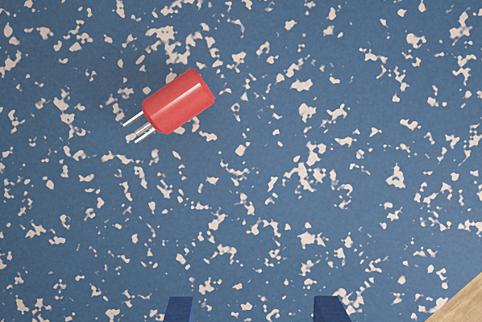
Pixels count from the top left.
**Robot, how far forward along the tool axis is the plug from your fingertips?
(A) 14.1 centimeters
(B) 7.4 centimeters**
B

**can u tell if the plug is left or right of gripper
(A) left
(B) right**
A

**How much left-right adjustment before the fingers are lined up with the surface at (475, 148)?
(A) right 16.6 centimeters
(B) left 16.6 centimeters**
A

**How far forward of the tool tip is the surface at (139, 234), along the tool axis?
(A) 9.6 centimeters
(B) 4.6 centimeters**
A

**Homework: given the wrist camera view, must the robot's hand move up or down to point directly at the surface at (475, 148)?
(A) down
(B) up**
B

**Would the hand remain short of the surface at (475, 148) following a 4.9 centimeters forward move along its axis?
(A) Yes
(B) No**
A

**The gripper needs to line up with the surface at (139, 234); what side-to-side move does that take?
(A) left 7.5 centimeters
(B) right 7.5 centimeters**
A

